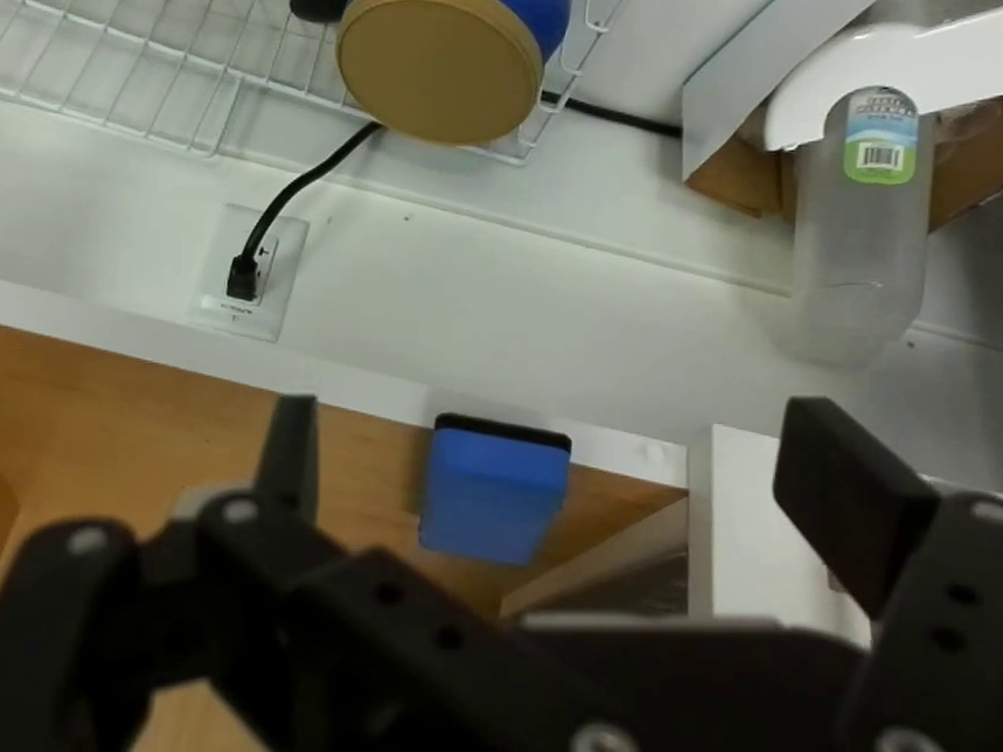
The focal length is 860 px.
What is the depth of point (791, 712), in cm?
8.4
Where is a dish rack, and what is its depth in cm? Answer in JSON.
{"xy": [105, 47], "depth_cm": 78.1}
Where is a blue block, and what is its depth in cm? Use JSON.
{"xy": [500, 464], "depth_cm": 31.7}
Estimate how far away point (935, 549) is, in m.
0.10
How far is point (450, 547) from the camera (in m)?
0.39
